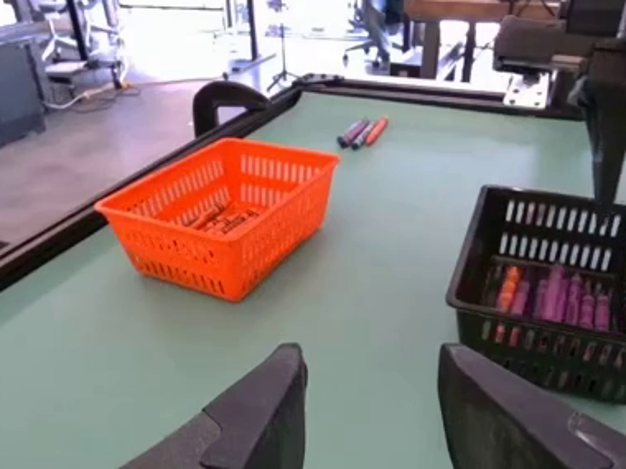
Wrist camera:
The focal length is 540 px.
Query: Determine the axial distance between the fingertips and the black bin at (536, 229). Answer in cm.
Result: 28.8 cm.
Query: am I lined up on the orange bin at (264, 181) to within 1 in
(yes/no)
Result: No.
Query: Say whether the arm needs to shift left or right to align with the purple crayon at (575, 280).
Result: Right.
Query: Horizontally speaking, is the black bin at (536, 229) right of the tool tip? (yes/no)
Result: Yes.
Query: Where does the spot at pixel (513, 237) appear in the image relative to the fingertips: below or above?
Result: Above.
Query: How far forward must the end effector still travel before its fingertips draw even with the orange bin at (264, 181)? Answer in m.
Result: 0.368 m.
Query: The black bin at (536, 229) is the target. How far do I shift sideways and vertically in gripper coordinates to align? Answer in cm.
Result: Right 14.7 cm, down 4.7 cm.
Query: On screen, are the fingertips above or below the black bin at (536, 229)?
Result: Below.
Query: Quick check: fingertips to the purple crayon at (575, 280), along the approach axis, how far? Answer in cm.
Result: 25.2 cm.
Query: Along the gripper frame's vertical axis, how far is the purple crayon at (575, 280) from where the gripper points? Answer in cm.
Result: Down 7.4 cm.
